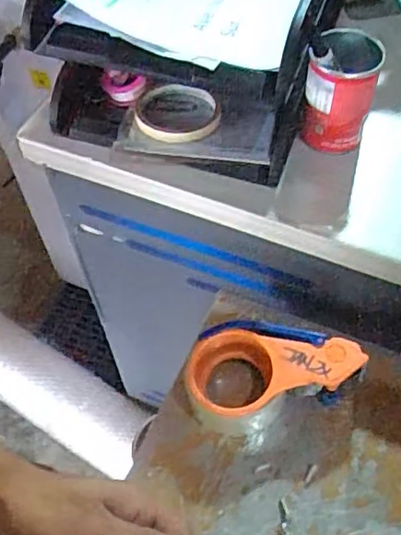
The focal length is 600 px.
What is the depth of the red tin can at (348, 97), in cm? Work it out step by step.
Opposite edges: (350, 28), (336, 152)
Physical span ≈ 12.2 cm
Span in pixels = sqrt((350 - 336)^2 + (152 - 28)^2) = 125 px
Distance from the camera = focal length * physical span / span in pixels = 600 * 12.2 / 125 = 58.6 cm
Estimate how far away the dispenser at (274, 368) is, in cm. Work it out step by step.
Opposite edges: (186, 362), (364, 368)
Physical span ≈ 16.5 cm
Span in pixels = sqrt((364 - 186)^2 + (368 - 362)^2) = 178 px
Distance from the camera = focal length * physical span / span in pixels = 600 * 16.5 / 178 = 55.6 cm
